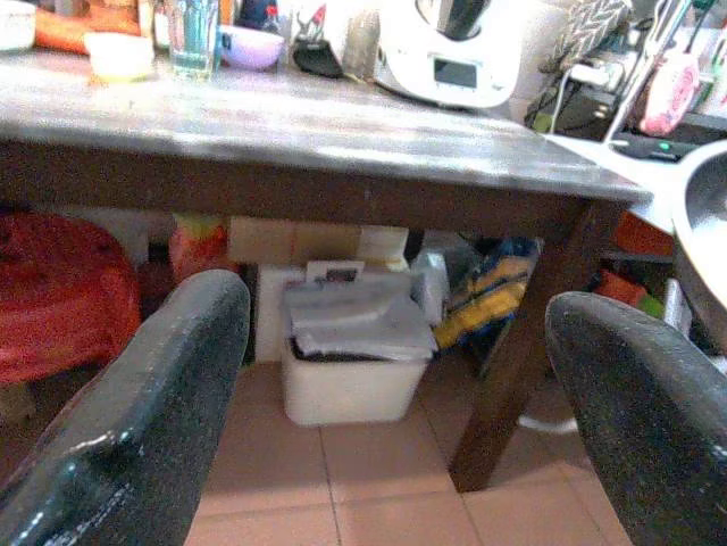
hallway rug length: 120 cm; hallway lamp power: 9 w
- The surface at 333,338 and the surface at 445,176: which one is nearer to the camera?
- the surface at 445,176
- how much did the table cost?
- can't tell from the photo
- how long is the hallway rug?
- the hallway rug is 120 cm long.
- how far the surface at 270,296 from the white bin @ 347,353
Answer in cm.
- roughly 23.7 centimetres
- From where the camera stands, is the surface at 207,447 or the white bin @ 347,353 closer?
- the surface at 207,447
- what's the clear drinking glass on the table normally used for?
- holding drinks
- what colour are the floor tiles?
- the floor tiles are a reddish-brown, terracotta sort of colour.
